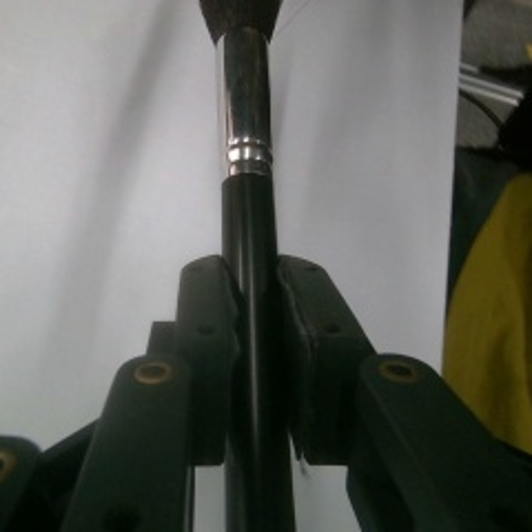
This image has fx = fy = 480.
**Question:** Quick one: depth of the glossy chrome metal ferrule seen at [240, 45] (cm)?
**Answer:** The camera's distance to the glossy chrome metal ferrule seen at [240, 45] comes out to 10.7 centimetres.

**Question:** Determine whether the glossy chrome metal ferrule seen at [240, 45] is wider than 2.4 centimetres.
**Answer:** No.

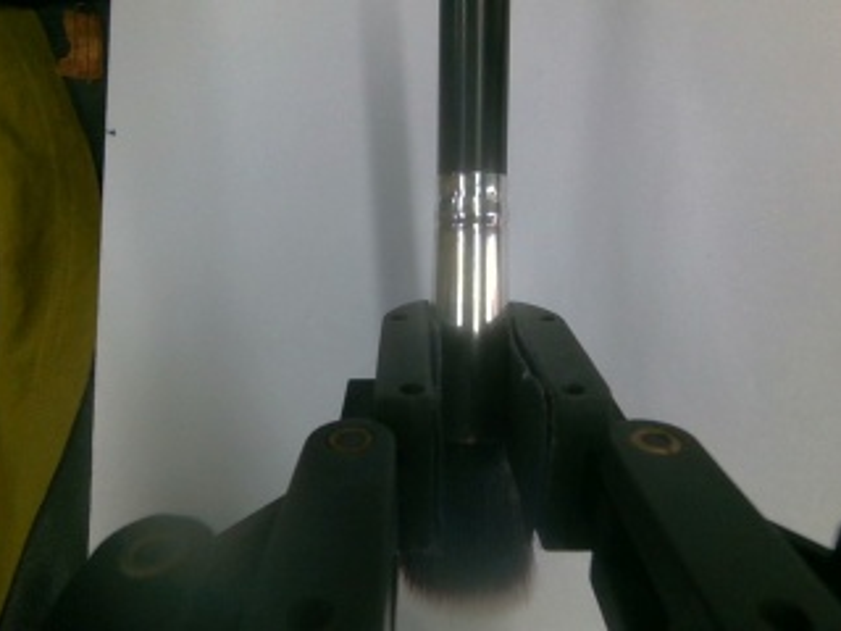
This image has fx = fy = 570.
**Question:** Quick one: depth of the brush seen at [474, 563] (cm)?
**Answer:** The camera's distance to the brush seen at [474, 563] comes out to 8.9 centimetres.

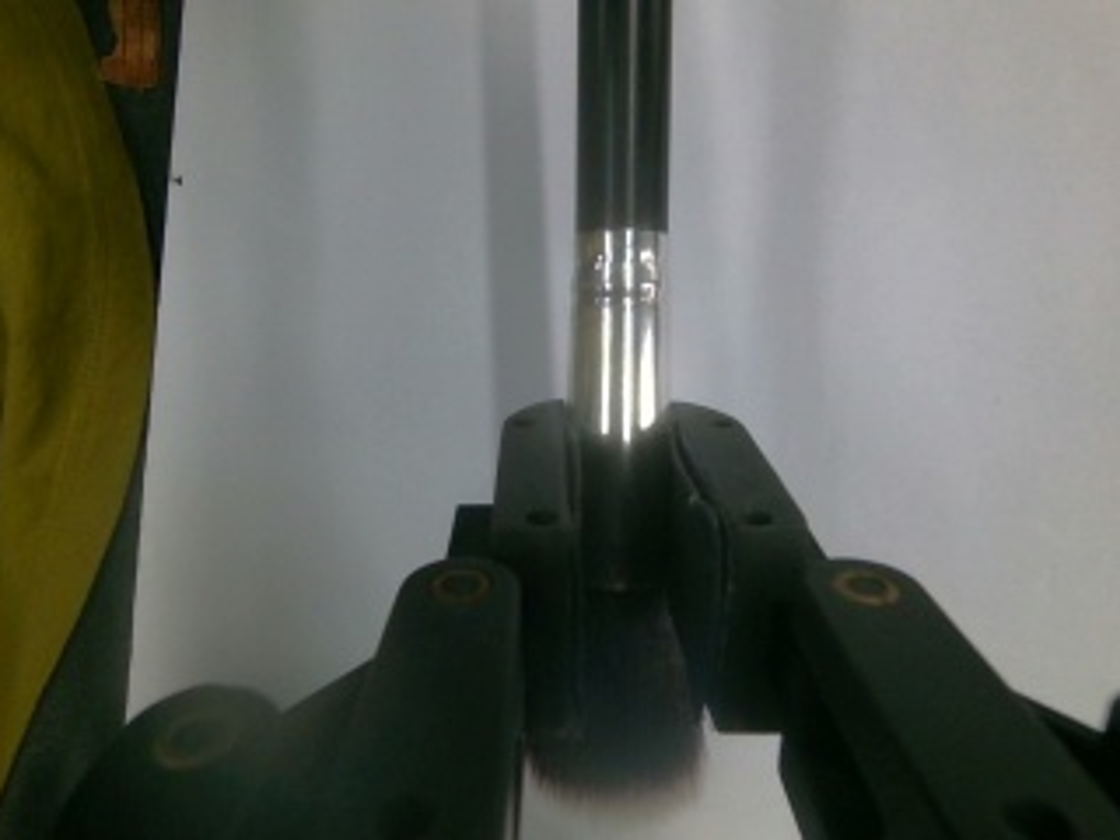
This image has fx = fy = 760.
**Question:** Quick one: depth of the makeup brush seen at [656, 736] (cm)?
**Answer:** The camera's distance to the makeup brush seen at [656, 736] comes out to 8.9 centimetres.

